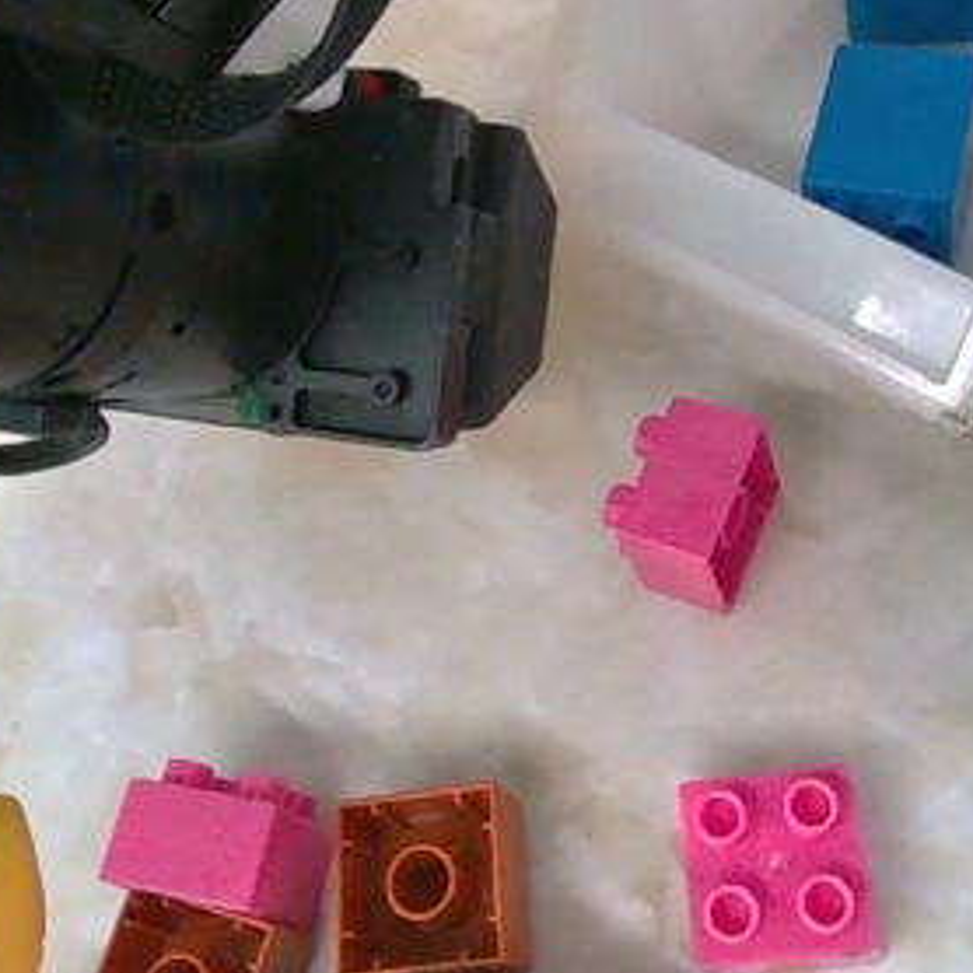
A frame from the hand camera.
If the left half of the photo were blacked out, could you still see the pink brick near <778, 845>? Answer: yes
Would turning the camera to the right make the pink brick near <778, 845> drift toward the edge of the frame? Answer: no
